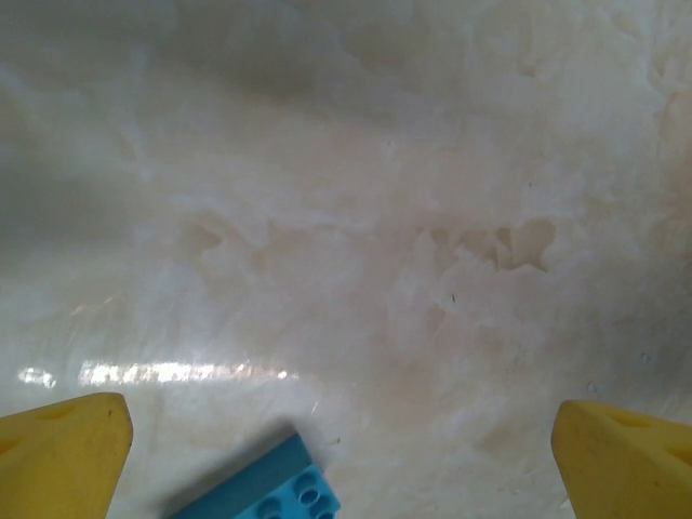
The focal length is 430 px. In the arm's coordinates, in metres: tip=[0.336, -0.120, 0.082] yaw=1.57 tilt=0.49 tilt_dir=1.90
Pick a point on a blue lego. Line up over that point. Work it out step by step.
Blue lego: at (282, 486)
Where the gripper would land: (254, 304)
Error right in the image ≈ 0.001 m
Error up in the image ≈ -0.068 m
Image right, in the arm's axes = (cos(yaw), sin(yaw)) = (cos(1.57), sin(1.57)) = (0.001, 1.000)
Image up, in the arm's axes = (-sin(yaw), cos(yaw)) = (-1.000, 0.001)
Move = error right · image right + error up · image up = 0.001 · (0.001, 1.000) + (-0.068) · (-1.000, 0.001) = (0.068, 0.001) m
Goal = tip + move = (0.336, -0.120) + (0.068, 0.001) = (0.404, -0.119) m
Length of the move = √(0.068² + 0.001²) = 0.068 m
Lined up already (within 0.02 m)? 0.068 ≥ 0.02, so no
